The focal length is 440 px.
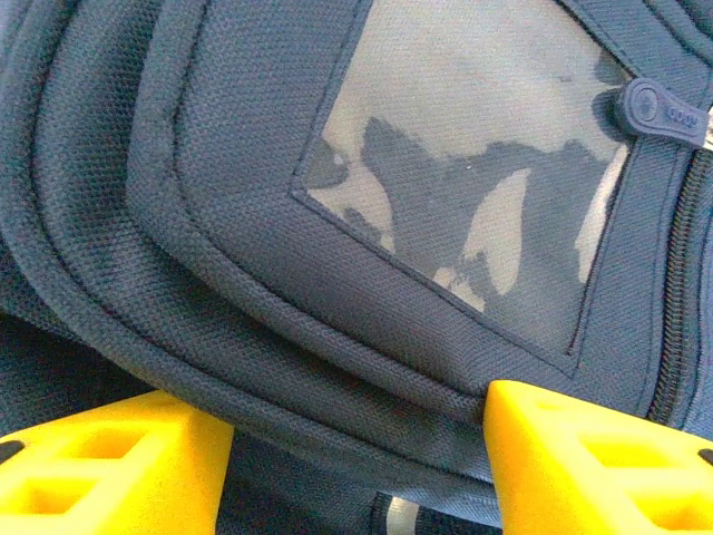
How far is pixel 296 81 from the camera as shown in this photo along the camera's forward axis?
0.255ft

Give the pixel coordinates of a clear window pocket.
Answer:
[468,190]

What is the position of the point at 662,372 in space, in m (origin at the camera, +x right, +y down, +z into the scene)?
(0.091, 0.032, 0.128)

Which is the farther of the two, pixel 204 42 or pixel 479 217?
pixel 479 217

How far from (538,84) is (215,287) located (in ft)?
0.33

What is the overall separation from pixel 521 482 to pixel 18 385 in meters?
0.09

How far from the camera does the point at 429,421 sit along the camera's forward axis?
9.1 cm

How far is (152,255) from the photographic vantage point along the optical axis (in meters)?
0.07

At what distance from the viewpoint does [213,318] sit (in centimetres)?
7.3

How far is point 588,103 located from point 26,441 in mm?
151

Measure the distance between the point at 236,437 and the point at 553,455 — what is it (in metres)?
0.06

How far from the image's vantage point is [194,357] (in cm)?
7.0

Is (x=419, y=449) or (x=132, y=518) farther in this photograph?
(x=419, y=449)

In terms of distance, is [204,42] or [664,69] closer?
[204,42]

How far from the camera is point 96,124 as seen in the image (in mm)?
67

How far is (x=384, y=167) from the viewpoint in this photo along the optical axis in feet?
0.30

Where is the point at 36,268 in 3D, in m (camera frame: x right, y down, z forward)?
(-0.047, 0.000, 0.063)

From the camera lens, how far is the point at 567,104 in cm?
12.1
